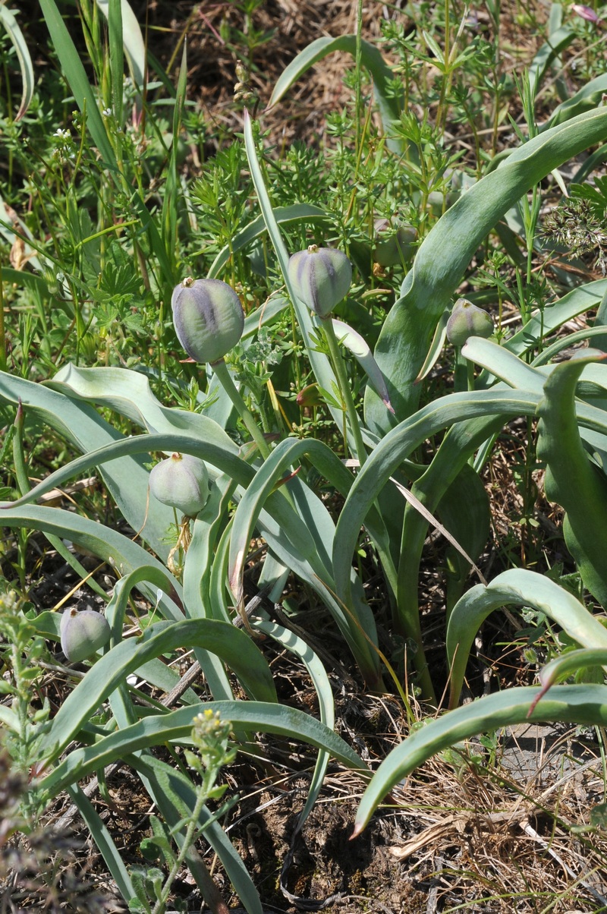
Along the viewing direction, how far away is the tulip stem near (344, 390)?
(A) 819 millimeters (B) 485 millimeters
B

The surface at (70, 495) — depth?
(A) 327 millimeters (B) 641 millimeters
B

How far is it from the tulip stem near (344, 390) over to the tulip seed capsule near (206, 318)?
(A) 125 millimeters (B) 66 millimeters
B

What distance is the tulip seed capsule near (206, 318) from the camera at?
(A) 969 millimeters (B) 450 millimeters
B

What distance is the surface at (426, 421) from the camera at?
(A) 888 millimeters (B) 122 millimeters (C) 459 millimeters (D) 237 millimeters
C

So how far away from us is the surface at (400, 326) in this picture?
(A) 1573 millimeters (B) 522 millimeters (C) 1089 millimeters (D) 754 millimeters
B

